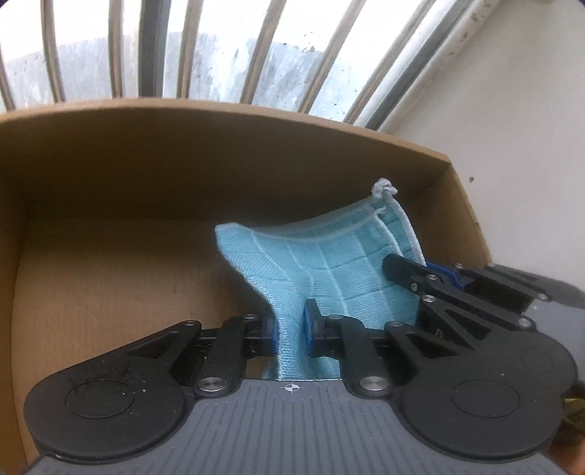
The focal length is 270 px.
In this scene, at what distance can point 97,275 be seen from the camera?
13.7 centimetres

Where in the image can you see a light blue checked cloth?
(329, 270)

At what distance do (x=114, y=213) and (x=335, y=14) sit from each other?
43.0 centimetres

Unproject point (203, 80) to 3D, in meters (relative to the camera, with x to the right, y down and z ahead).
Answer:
(-0.170, -0.283, 0.404)

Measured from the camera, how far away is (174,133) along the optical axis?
11.6cm

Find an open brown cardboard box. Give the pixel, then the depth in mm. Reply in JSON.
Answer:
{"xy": [109, 175], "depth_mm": 127}

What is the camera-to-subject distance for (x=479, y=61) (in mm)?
333

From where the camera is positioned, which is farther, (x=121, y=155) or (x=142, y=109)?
(x=121, y=155)

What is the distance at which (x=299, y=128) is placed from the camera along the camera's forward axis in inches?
5.10

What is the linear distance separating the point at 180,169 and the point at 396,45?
47.8 cm

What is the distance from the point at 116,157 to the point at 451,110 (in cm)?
53.2

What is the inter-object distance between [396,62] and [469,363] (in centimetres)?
56.4

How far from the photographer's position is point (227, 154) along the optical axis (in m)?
0.138

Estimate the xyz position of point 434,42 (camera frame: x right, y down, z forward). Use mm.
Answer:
(272, -399, 394)

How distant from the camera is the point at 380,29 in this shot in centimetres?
37.8

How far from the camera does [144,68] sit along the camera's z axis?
12.99 inches

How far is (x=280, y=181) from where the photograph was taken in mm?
168

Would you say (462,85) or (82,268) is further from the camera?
(462,85)

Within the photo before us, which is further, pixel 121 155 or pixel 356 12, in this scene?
pixel 356 12
